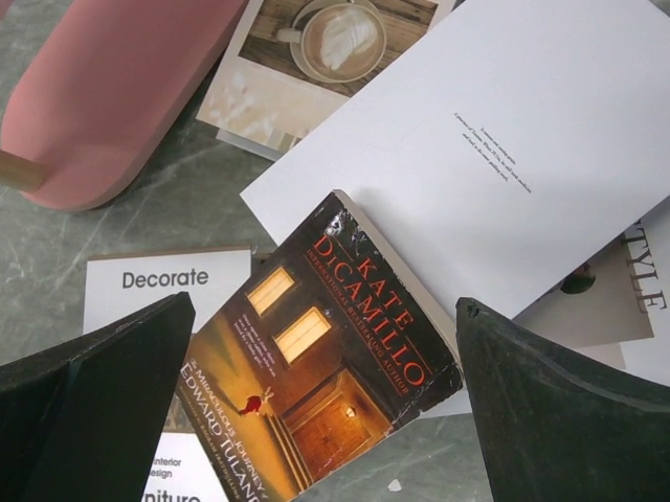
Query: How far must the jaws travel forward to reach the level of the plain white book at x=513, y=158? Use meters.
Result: 0.139 m
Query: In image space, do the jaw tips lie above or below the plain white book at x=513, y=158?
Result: below
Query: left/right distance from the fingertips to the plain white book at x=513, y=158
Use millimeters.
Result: right by 113 mm
